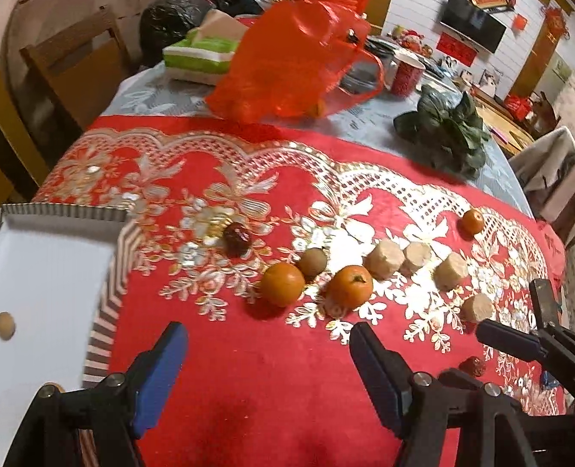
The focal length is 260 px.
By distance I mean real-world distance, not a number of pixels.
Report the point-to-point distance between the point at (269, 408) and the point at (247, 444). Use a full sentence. A straight line from the point at (269, 408) to the point at (247, 444) would be 1.4 in long.
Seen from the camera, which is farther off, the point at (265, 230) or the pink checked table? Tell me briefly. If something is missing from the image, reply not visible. not visible
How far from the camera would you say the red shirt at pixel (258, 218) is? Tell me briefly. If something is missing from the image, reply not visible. not visible
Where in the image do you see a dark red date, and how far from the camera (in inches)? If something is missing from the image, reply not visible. (237, 238), 8.6 in
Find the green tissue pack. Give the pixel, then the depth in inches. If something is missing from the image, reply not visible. (203, 55), 13.4 in
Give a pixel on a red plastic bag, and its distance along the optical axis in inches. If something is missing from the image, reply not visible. (293, 61), 9.9 in
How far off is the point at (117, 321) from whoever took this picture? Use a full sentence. Seen from the camera, the point at (117, 321) lies at a depth of 7.0 in.
